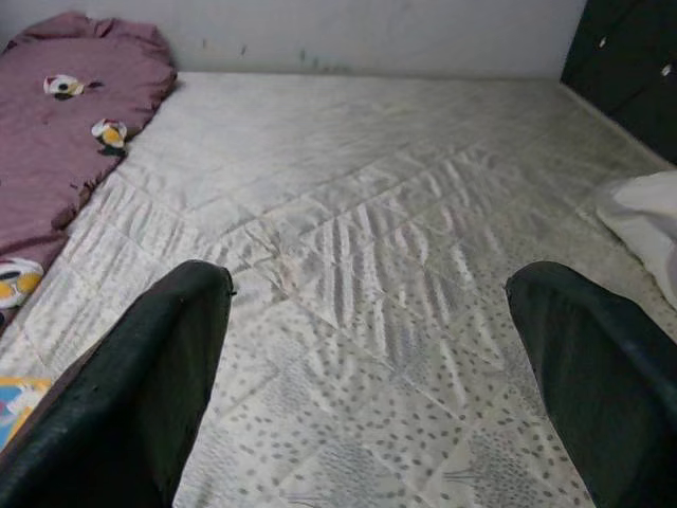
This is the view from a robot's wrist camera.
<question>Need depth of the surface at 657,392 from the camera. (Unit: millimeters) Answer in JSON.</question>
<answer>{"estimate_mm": 62}</answer>
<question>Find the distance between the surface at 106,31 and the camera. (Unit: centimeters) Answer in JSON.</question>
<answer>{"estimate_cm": 122.9}</answer>
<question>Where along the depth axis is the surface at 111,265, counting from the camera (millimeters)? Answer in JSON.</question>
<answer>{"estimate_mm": 662}</answer>
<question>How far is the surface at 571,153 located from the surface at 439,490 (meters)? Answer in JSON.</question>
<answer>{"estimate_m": 0.865}</answer>
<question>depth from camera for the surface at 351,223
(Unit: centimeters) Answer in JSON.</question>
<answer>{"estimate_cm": 76.1}</answer>
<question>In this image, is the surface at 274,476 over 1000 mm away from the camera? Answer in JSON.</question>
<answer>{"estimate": false}</answer>
